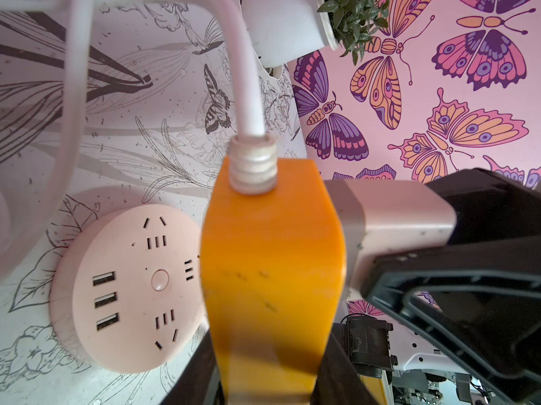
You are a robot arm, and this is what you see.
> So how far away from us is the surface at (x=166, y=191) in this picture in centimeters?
That's 21.6 centimetres.
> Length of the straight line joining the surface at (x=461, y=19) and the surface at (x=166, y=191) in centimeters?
~65.0 centimetres
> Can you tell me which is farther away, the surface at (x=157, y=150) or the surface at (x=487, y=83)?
the surface at (x=487, y=83)
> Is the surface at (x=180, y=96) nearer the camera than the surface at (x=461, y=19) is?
Yes.
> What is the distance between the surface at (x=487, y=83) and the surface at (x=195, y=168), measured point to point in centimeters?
About 61.9 centimetres apart.
